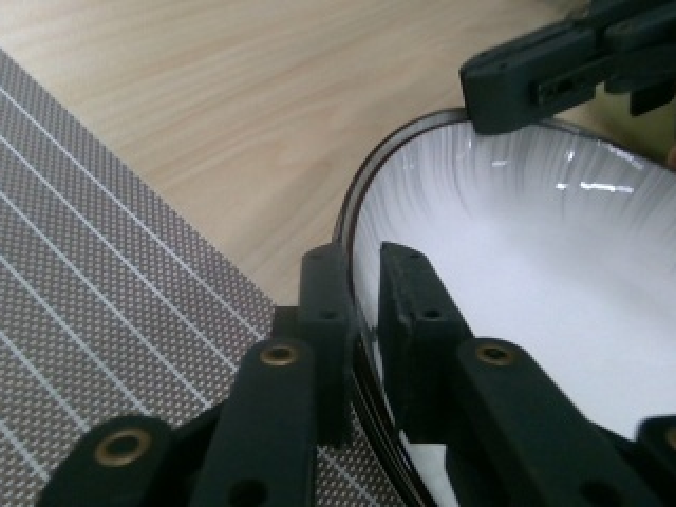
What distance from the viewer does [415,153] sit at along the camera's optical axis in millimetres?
169

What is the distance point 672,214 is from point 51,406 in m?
0.231

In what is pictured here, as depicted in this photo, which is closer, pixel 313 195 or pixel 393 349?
pixel 393 349

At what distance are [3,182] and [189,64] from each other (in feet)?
0.313

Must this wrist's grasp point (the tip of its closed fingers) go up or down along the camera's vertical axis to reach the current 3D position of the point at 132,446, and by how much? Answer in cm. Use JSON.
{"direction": "down", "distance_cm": 1.6}

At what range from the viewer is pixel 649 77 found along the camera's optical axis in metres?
0.143

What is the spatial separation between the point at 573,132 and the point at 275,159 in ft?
0.405

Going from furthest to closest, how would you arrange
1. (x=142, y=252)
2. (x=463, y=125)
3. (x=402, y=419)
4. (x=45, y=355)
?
1. (x=463, y=125)
2. (x=142, y=252)
3. (x=45, y=355)
4. (x=402, y=419)

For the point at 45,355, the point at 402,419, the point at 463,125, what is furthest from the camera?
the point at 463,125

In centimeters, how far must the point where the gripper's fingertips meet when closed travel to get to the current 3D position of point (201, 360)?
5.5

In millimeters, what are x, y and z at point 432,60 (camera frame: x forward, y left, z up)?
(269, -55, 113)

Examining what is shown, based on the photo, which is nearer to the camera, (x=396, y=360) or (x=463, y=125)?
(x=396, y=360)

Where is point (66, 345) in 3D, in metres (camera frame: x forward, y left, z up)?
(0.124, 0.076, -0.026)

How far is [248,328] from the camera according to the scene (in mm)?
144

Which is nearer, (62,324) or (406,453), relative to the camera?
(406,453)

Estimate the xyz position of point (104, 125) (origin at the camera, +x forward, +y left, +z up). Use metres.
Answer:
(0.170, 0.089, 0.049)

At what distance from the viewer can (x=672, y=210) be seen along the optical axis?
191 millimetres

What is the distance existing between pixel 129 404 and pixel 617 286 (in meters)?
0.189

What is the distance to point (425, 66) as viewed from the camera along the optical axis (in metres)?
0.263

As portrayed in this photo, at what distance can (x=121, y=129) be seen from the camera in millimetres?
172

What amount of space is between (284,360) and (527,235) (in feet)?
0.507

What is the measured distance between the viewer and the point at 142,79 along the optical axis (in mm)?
190

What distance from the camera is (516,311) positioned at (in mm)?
179

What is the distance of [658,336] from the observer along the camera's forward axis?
7.31 inches

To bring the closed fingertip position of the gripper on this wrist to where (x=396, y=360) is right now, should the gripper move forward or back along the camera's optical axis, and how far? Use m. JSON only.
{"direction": "back", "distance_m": 0.032}

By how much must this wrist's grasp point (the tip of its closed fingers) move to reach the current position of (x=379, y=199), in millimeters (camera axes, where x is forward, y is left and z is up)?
(48, -10, 26)
